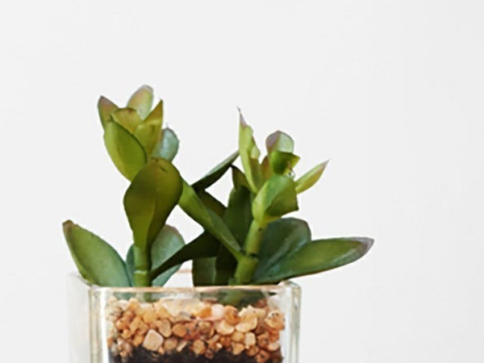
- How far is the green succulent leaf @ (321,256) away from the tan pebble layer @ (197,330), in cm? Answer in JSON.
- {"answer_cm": 5.3}
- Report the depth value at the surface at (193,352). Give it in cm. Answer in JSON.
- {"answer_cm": 94.9}
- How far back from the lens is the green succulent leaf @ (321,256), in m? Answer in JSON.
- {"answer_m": 0.953}
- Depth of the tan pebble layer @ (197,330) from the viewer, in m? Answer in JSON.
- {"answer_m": 0.946}
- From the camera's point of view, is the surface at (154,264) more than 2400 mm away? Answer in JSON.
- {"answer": false}
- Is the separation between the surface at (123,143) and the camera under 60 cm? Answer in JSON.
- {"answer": false}
